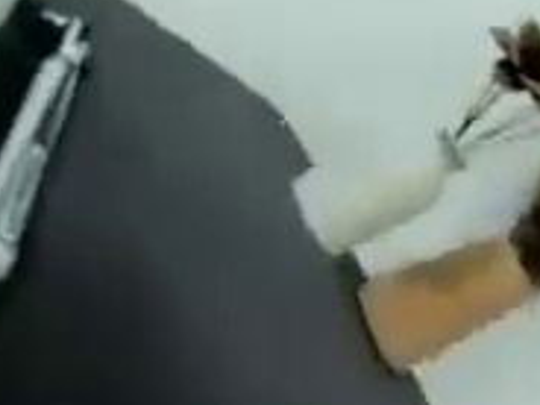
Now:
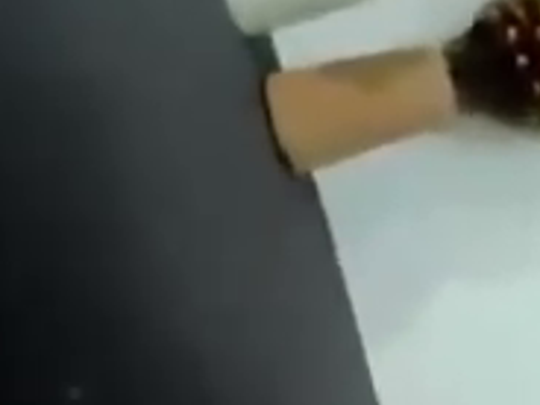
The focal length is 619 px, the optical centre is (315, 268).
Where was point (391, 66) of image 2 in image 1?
[466, 262]
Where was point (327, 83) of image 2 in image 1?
[411, 286]
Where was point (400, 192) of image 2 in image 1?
[484, 360]
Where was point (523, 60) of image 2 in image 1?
out of view
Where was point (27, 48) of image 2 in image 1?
out of view
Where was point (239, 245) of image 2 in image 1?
out of view
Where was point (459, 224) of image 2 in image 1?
out of view
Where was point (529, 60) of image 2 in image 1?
out of view
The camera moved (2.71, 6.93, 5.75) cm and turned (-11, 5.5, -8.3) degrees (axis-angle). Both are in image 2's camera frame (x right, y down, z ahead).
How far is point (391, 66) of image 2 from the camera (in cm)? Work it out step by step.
Match in image 1: (466, 262)
Lens distortion: too large to triangulate
Depth ≈ 44.6 cm
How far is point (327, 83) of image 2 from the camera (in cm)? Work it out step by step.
Match in image 1: (411, 286)
Lens distortion: too large to triangulate
Depth ≈ 44.9 cm
